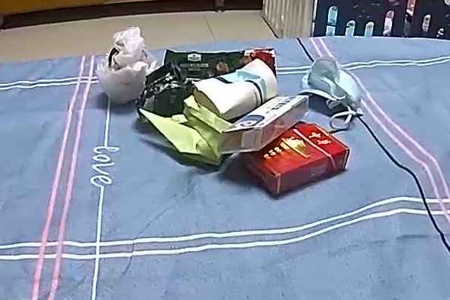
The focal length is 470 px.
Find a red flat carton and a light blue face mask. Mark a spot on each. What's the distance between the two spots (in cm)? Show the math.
Red flat carton: at (294, 159), depth ≈ 42.6 cm
Light blue face mask: at (334, 87), depth ≈ 53.4 cm
Offset across the image ≈ 10.7 cm
Depth offset = 53.4 − 42.6 = 10.8 cm
Distance = √(offset across the image² + depth offset²) = √(10.7² + 10.8²) = 15.2 cm
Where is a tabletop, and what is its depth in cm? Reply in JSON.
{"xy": [226, 264], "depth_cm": 34.6}
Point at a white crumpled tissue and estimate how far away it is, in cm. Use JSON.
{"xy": [123, 67], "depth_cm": 50.6}
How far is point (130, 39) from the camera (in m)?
0.507
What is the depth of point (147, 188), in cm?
41.5
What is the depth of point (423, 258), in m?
0.352
